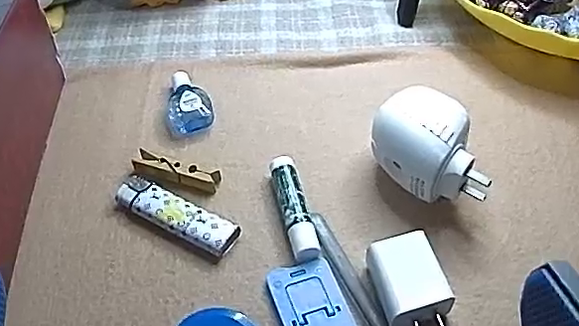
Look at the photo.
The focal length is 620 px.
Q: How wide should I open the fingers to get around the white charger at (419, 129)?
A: Roughly 5.6 cm.
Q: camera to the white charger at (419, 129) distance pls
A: Roughly 34.9 cm.
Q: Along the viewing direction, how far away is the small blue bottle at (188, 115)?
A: Roughly 42.0 cm.
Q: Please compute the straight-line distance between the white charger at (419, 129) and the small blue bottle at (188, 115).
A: Roughly 15.9 cm.
